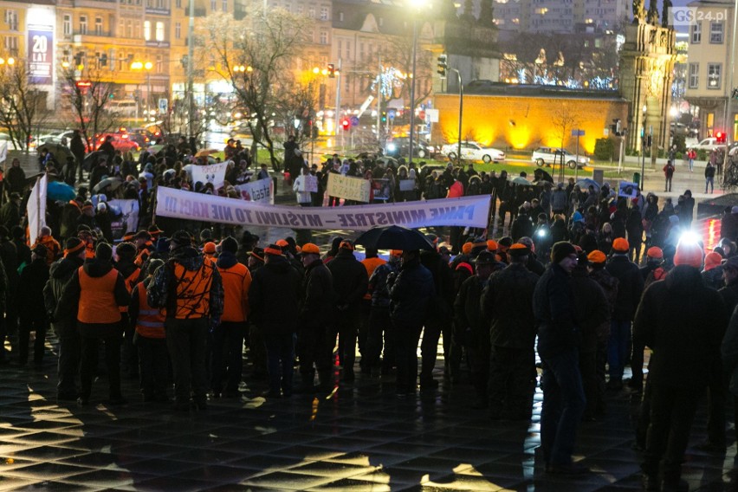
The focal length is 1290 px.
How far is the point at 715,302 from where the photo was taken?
918cm

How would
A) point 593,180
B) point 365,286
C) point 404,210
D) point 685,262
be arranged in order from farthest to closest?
1. point 593,180
2. point 404,210
3. point 365,286
4. point 685,262

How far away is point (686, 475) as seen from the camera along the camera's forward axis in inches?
387

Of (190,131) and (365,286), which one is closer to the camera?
(365,286)

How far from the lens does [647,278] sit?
47.8ft

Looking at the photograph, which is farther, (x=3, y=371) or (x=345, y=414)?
(x=3, y=371)

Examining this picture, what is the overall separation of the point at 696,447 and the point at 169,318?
15.9ft

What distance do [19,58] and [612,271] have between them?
6911cm

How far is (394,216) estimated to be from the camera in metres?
18.0

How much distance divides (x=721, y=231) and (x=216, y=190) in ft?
33.2

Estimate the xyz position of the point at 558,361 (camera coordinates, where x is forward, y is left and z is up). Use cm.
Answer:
(975, -144, -88)

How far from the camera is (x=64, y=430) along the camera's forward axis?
11.3m

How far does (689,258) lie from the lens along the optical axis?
924 centimetres

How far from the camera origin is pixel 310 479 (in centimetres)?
966

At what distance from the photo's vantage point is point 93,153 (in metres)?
35.5

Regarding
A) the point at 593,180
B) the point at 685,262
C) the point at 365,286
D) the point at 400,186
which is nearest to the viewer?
the point at 685,262

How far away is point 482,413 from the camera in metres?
12.3

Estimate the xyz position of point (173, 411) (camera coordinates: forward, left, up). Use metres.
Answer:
(12.16, 1.85, -1.57)

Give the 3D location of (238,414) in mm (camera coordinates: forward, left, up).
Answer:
(12109, 1228, -1587)

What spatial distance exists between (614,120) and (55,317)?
59634mm

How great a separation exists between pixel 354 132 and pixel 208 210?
5848 centimetres

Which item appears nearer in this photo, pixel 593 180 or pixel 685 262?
pixel 685 262

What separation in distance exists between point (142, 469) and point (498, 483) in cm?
274
